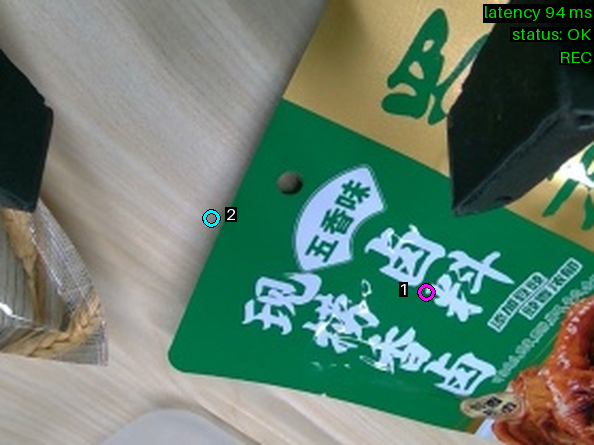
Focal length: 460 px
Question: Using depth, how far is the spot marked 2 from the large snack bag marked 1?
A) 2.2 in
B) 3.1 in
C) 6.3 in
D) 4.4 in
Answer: B)

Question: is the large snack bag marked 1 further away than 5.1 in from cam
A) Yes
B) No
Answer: A)

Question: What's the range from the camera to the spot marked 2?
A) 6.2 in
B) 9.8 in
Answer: A)

